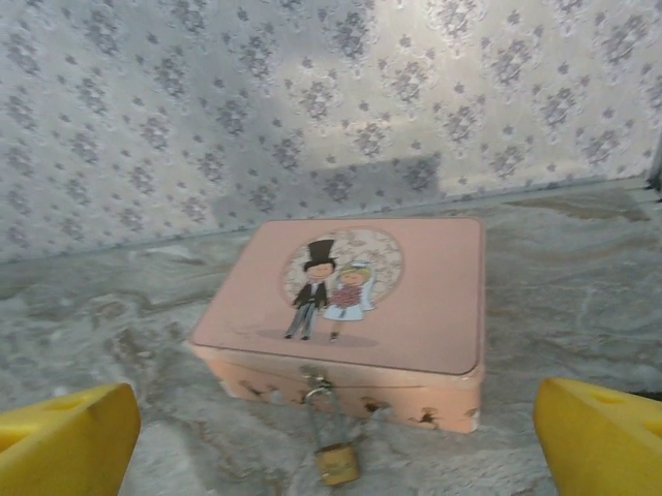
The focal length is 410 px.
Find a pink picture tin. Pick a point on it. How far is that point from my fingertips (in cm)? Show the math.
Where the fingertips would meet: at (336, 401), depth ≈ 9.3 cm
Pink picture tin: at (413, 311), depth ≈ 31.8 cm
Ahead = object depth - fingertip depth = 31.8 - 9.3 = 22.5 cm
Right of the fingertips ≈ 6.3 cm
Down from the fingertips ≈ 1.4 cm
Straight-line distance = sqrt(ahead^2 + right^2 + down^2) = sqrt(22.5^2 + 6.3^2 + 1.4^2) = 23.4 cm
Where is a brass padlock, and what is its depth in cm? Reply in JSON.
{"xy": [337, 461], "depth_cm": 30.8}
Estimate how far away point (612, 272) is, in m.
0.41
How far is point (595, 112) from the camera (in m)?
0.49
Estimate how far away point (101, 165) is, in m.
0.60
